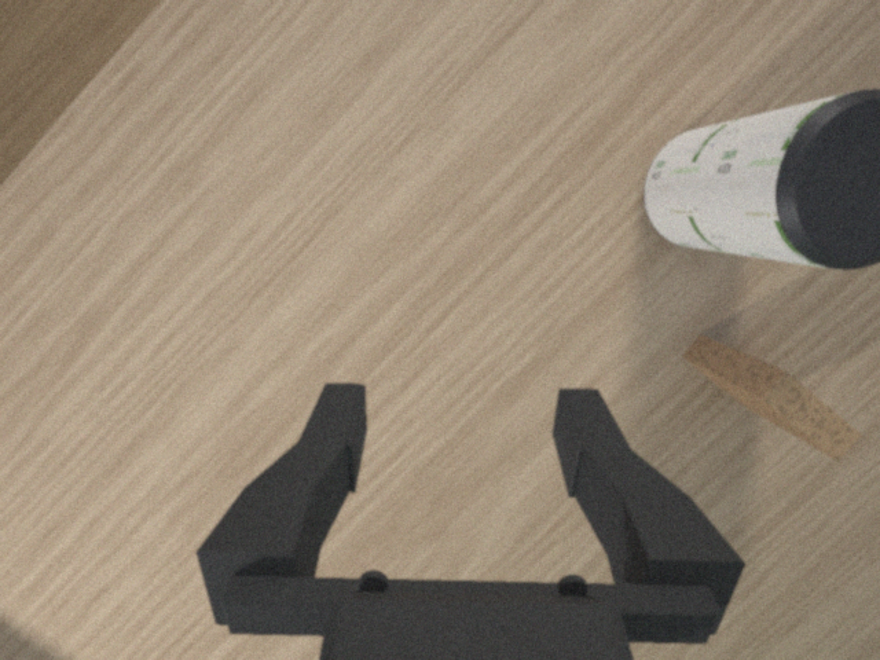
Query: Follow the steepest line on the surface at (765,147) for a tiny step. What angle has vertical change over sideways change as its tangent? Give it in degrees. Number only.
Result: 90
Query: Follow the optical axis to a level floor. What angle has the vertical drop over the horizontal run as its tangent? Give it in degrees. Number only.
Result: 76
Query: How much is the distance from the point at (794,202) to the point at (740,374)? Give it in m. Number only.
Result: 0.12
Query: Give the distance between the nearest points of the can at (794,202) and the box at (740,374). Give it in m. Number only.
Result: 0.05
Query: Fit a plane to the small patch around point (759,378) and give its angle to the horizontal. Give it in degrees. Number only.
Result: 90
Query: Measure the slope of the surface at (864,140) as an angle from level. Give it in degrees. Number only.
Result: 0
